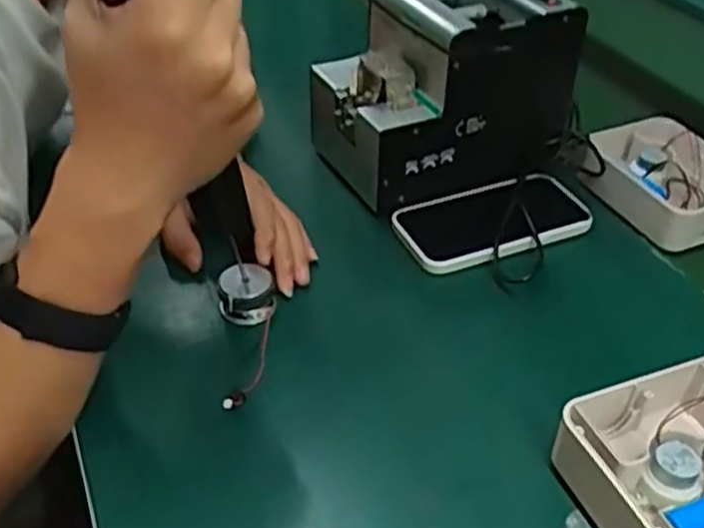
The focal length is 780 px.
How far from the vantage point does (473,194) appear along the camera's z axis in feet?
2.114

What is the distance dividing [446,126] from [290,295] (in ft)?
0.585

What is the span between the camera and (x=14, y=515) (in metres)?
0.648

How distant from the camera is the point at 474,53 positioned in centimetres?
57.6

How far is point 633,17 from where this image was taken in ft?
4.699

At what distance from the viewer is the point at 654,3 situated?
4.633ft

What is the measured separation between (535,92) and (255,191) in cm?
24.0

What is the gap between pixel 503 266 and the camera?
1.932 feet

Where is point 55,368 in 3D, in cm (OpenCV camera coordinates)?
(-15.5, 5.5, 40.7)

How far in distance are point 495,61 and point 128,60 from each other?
0.320 meters

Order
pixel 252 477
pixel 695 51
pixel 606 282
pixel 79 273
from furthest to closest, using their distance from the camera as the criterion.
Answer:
pixel 695 51, pixel 606 282, pixel 252 477, pixel 79 273

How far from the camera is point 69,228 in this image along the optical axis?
379mm

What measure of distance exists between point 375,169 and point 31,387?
0.300 metres

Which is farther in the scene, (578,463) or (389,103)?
(389,103)

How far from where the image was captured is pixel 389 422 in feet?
1.656

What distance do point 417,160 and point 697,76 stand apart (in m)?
1.175

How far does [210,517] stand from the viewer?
43.8 cm

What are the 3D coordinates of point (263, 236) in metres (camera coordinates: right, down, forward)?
(-0.061, -0.019, 0.536)

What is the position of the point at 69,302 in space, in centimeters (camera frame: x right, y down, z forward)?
(-14.9, 2.1, 41.4)

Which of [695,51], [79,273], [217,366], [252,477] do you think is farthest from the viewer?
[695,51]

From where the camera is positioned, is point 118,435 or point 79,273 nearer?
point 79,273

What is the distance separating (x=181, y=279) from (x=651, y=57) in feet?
4.043

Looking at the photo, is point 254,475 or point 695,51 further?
point 695,51
